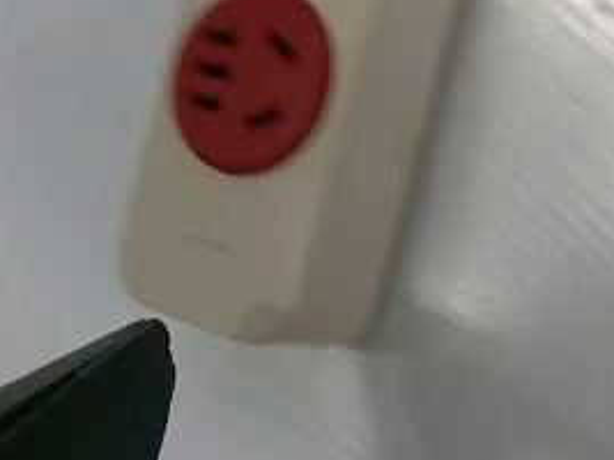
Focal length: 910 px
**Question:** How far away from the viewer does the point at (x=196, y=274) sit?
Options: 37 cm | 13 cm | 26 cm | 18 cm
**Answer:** 18 cm

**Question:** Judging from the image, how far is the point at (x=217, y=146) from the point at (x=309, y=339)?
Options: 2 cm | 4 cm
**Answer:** 4 cm

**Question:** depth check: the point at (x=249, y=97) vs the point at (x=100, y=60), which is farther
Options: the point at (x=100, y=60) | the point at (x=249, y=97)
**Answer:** the point at (x=100, y=60)

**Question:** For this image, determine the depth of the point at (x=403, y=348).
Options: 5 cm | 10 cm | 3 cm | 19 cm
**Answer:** 19 cm

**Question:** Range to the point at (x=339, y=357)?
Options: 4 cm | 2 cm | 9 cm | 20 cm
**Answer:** 20 cm

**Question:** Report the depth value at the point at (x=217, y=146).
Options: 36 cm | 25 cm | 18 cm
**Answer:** 18 cm

